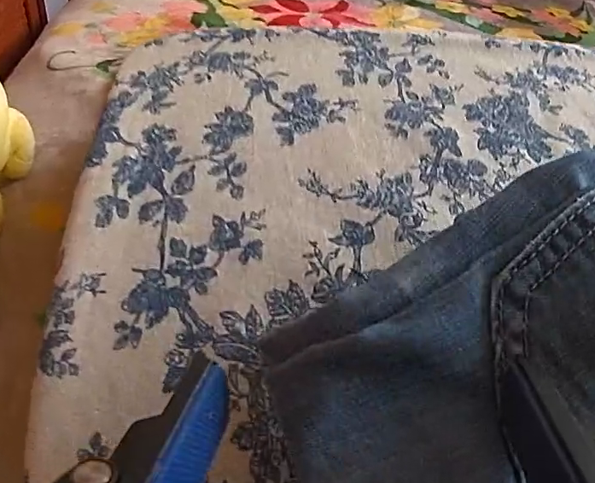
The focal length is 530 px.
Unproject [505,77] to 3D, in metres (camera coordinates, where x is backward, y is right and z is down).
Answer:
(-0.312, 0.134, -0.108)

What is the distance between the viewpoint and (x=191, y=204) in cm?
22.4

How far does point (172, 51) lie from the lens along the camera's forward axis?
31.3 cm

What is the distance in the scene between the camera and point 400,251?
0.688 ft

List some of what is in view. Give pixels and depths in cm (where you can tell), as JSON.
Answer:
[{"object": "denim", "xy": [586, 350]}, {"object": "blue floral bedspread", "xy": [457, 119], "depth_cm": 27.5}]

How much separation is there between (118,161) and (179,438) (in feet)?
0.584

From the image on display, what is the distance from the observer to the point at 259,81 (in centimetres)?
29.2

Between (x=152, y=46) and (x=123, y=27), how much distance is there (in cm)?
62.8

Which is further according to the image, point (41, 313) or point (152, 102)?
point (41, 313)

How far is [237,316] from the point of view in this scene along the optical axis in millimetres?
188

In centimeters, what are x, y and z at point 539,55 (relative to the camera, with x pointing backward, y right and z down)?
(-33.6, 17.3, -13.7)

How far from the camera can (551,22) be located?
3.490 feet

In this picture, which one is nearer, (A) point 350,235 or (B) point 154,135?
(A) point 350,235

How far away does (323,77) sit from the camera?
0.974 ft

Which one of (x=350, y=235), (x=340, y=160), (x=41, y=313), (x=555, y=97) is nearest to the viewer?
(x=350, y=235)

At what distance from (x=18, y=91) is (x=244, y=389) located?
70.1 centimetres

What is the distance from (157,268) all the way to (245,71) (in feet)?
0.490

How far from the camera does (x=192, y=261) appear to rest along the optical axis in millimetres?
204
